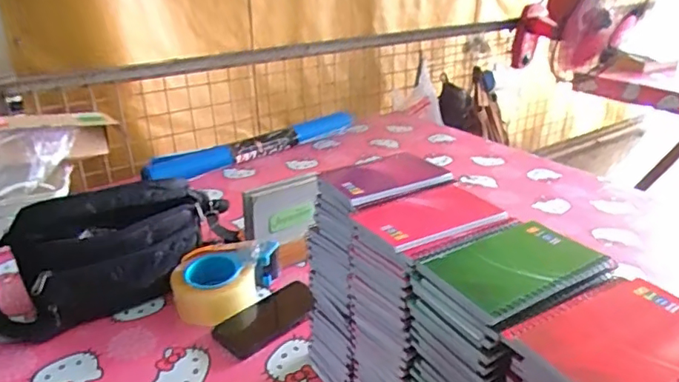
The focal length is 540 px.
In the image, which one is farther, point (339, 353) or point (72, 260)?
point (72, 260)

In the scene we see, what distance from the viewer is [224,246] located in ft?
2.84

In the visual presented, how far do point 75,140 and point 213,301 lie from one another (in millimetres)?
477

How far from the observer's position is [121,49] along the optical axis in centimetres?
126.0

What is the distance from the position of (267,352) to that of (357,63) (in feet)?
3.60

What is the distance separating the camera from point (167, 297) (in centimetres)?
80.1

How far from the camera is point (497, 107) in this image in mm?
1973

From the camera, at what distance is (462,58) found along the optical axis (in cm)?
185.2

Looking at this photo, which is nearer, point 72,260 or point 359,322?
point 359,322

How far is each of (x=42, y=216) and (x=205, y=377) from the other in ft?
1.05

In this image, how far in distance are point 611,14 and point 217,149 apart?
131.1 centimetres

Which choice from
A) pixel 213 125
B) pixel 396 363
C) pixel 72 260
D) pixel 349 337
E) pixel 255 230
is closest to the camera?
pixel 396 363

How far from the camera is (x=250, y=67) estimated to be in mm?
1406

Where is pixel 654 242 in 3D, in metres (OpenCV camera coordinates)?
(0.566, 0.093, 0.964)

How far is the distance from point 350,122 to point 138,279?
34.09 inches

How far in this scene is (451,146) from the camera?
1.45 m

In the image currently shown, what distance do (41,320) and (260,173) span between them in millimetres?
647

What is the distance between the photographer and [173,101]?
133.8 centimetres

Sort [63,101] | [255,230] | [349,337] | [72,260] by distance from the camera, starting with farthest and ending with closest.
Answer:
[63,101], [255,230], [72,260], [349,337]

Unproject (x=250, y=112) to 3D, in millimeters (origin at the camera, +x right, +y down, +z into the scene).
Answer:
(-248, -217, 1491)

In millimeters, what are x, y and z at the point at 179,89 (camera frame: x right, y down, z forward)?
(-396, -252, 1325)

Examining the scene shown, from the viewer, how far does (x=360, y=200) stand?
1.798 feet

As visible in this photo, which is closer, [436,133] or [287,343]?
[287,343]
